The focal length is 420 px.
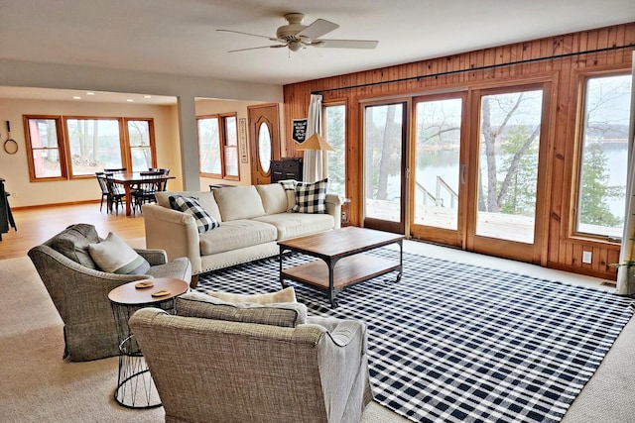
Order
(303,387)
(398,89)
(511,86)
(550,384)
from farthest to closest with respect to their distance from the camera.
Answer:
(398,89) > (511,86) > (550,384) > (303,387)

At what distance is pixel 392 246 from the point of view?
5.42m

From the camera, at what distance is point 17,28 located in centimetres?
358

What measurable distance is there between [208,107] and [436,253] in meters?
6.92

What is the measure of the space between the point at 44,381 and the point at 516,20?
4.40 meters

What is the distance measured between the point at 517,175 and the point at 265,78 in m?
4.05

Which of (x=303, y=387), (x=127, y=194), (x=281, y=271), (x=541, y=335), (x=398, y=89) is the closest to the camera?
(x=303, y=387)

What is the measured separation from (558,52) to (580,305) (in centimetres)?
252

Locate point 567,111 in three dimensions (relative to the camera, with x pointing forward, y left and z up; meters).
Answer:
(4.18, -2.51, 1.01)

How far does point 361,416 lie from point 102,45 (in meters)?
4.22

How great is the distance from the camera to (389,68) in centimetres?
581

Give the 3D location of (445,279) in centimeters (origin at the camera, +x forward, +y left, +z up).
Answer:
(410, -127, -67)

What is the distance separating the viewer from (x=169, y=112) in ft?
36.0

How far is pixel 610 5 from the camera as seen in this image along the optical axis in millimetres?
3244

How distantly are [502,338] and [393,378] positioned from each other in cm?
97

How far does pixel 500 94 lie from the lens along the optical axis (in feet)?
15.6

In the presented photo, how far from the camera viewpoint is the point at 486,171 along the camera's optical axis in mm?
4965

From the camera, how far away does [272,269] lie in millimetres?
4594

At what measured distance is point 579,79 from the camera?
4074 millimetres

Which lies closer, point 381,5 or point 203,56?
point 381,5

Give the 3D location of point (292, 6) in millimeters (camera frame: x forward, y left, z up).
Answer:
(3184, 193, 1571)

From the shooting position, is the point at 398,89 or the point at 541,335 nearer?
the point at 541,335

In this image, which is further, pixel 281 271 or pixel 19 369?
pixel 281 271
